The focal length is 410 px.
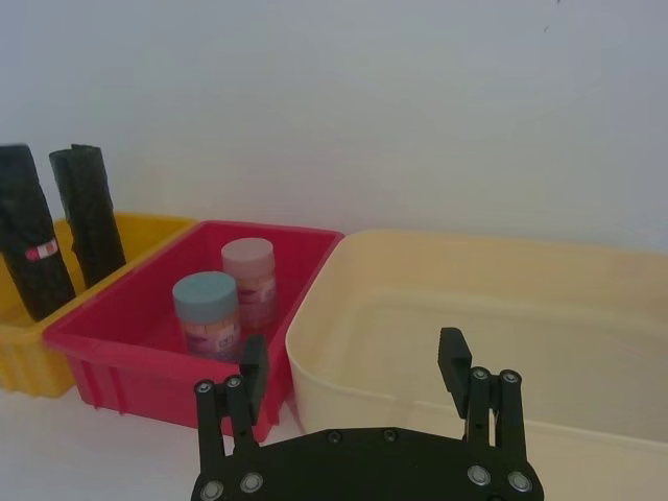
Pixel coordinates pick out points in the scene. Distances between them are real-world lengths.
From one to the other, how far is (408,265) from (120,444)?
1.003 feet

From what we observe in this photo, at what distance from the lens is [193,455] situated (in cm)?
28.5

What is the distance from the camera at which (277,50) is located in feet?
1.468

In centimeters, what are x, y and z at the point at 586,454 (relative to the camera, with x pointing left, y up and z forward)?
(-13.1, -10.7, 21.2)

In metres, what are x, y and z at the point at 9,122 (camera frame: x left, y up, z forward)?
(0.454, 0.178, 0.565)

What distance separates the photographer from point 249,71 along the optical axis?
18.29 inches

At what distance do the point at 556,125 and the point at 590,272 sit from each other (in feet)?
0.500

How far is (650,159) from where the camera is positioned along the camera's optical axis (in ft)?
1.331

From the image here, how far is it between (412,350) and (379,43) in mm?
310

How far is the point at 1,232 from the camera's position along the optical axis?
12.72 inches

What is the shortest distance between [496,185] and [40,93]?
58.8 centimetres

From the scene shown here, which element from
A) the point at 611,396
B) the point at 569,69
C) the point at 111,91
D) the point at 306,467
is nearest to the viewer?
the point at 306,467

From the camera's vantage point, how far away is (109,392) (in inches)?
11.85

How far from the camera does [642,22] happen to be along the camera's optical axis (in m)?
0.363

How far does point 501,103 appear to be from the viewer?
42.0 centimetres

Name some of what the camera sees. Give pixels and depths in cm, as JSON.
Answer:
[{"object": "adjacent plain roll", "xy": [90, 213], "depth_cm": 42.0}]

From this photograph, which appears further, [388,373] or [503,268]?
[503,268]

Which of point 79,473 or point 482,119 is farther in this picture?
point 482,119
